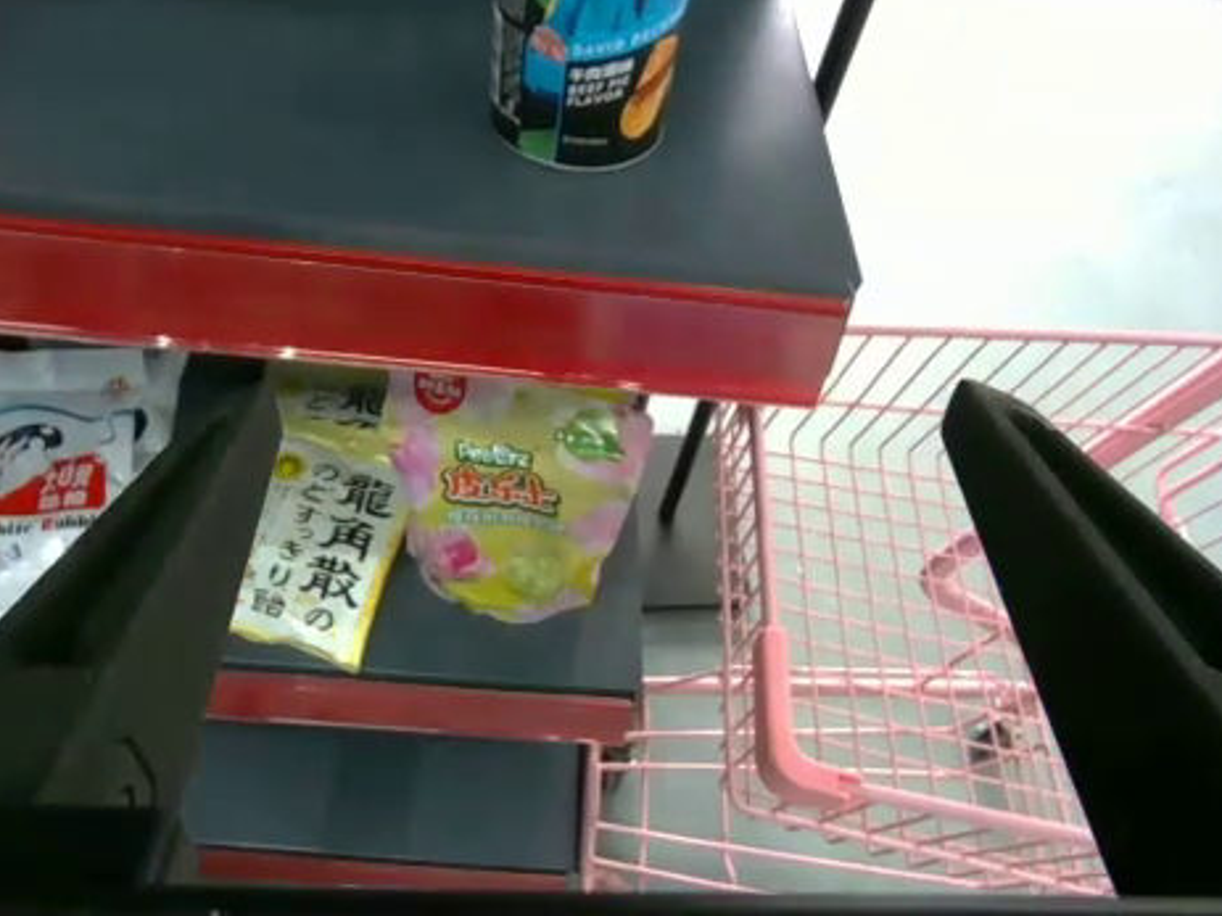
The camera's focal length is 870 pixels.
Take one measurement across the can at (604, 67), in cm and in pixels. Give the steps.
Actual span ≈ 6.1 cm
Opposite edges: (492, 67), (674, 67)
Apparent span = 674 - 492 = 182 px
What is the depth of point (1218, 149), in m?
2.216
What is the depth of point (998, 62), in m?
2.328
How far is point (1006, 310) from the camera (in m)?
1.794
